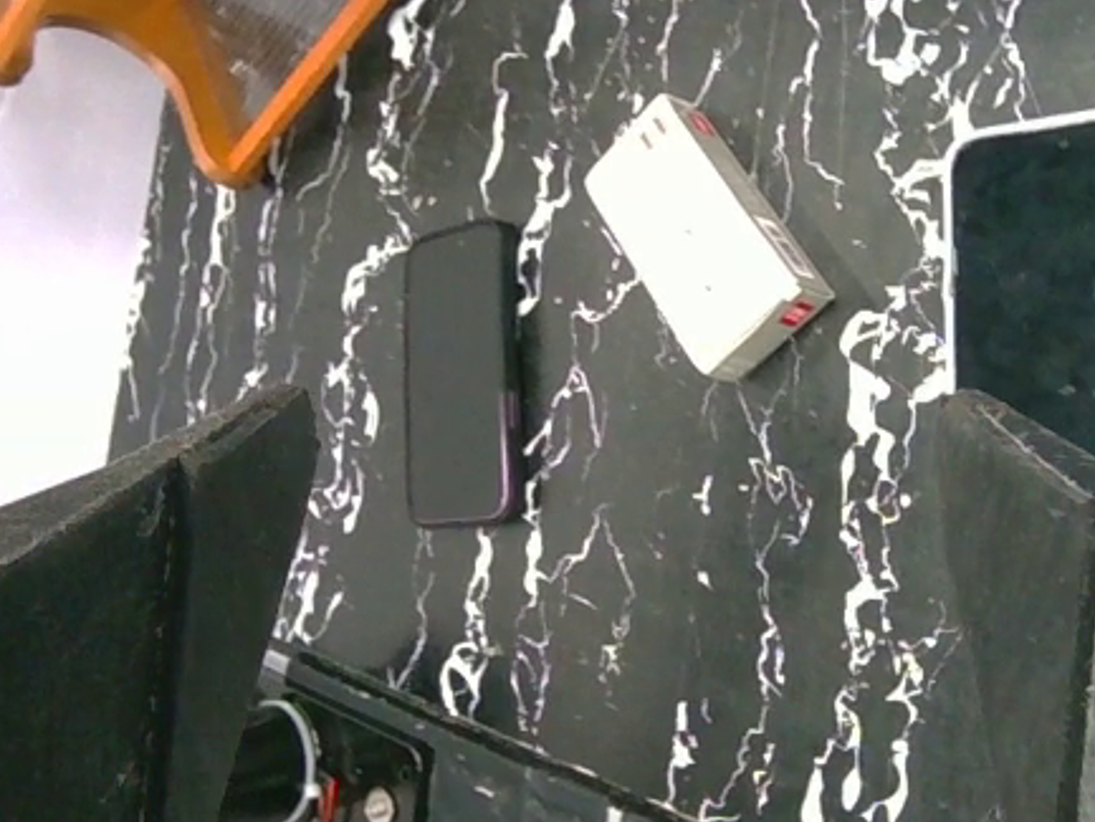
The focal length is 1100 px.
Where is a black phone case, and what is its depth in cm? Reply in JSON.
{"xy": [431, 486], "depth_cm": 56.3}
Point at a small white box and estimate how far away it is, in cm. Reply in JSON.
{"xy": [729, 274], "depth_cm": 43.4}
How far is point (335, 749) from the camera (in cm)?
57.8
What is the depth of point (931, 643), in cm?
40.0
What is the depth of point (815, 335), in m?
0.445
